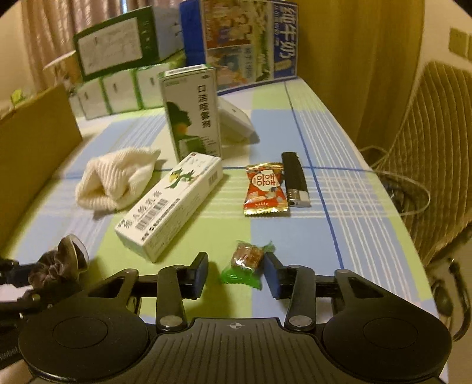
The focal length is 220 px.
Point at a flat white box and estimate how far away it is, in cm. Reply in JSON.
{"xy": [174, 203], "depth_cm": 18.9}
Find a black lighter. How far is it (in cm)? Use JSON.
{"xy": [293, 180], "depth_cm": 22.8}
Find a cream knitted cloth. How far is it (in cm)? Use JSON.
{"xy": [115, 183], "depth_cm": 19.9}
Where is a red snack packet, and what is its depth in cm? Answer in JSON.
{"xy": [263, 189], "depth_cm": 21.4}
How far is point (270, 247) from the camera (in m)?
0.184
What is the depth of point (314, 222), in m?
0.199
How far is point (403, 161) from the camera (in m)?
0.580
